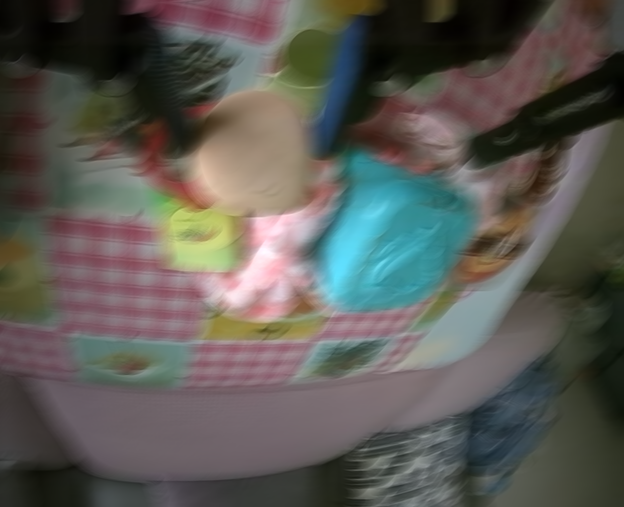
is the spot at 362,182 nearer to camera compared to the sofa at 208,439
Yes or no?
Yes.
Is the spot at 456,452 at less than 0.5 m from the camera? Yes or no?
No.
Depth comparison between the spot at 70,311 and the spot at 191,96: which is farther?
The spot at 70,311.
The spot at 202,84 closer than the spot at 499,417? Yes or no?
Yes.
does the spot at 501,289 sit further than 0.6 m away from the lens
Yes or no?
No.
